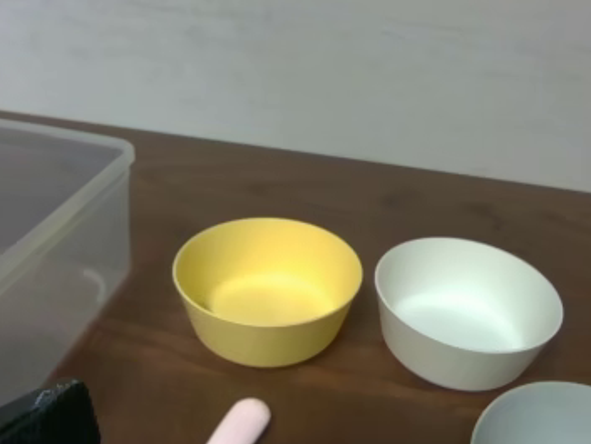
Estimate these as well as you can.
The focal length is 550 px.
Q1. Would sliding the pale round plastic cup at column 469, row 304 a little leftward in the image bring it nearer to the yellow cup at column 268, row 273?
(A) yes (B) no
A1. A

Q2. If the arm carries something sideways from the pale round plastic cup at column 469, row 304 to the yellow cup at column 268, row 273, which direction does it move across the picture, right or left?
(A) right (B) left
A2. B

